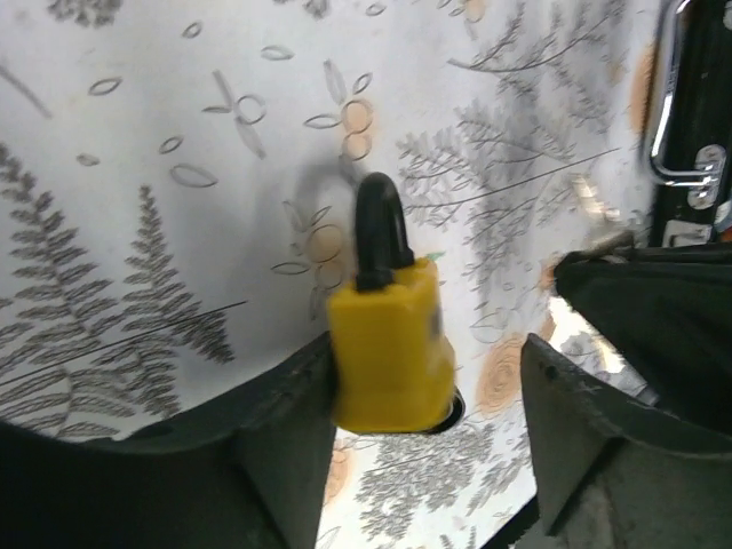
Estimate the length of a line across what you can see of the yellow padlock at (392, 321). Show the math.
Actual size ≈ 6.5 cm
Edges: (385, 174), (399, 433)
Size in the image = √((399 - 385)² + (433 - 174)²) = 259 px
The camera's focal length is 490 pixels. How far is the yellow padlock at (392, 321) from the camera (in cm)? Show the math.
Depth = focal length · actual size / size in the image = 490 · 6.5 / 259 = 12.3 cm
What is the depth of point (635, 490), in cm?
6.2
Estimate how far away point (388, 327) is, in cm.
11.7
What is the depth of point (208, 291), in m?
0.121
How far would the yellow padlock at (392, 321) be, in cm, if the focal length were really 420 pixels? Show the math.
Depth = focal length · actual size / size in the image = 420 · 6.5 / 259 = 10.5 cm
